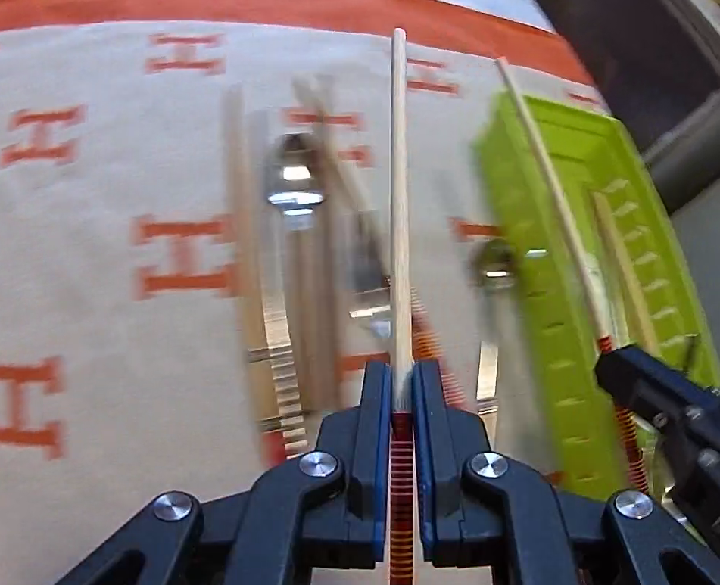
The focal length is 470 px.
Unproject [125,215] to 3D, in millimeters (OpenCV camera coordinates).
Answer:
(-118, -37, 211)

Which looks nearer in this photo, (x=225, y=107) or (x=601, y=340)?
(x=601, y=340)

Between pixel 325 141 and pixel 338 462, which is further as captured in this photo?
pixel 325 141

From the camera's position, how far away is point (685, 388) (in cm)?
13.7

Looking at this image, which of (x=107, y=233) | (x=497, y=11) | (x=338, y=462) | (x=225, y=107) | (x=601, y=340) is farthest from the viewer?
(x=497, y=11)

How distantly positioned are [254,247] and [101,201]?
0.09 metres

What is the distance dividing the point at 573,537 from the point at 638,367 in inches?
4.45

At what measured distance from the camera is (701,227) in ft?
1.86

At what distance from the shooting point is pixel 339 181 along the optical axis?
10.03 inches

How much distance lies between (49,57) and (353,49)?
8.64 inches

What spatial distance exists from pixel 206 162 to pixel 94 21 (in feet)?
0.53

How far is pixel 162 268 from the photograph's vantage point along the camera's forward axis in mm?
207

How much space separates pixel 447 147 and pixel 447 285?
0.335 ft

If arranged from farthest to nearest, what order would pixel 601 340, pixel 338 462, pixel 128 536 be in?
pixel 601 340
pixel 338 462
pixel 128 536

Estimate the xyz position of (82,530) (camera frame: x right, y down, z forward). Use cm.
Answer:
(-11.7, 10.2, 15.1)

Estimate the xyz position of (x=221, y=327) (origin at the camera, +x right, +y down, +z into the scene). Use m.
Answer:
(-0.063, 0.016, 0.205)

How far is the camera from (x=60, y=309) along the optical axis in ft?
0.60

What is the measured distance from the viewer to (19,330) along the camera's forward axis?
0.17 meters

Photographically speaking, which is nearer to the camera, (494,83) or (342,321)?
(342,321)

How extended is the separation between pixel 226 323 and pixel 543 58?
1.250ft

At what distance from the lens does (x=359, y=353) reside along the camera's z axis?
0.22 m

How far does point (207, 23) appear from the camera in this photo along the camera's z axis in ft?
0.91

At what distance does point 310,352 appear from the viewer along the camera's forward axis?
211mm
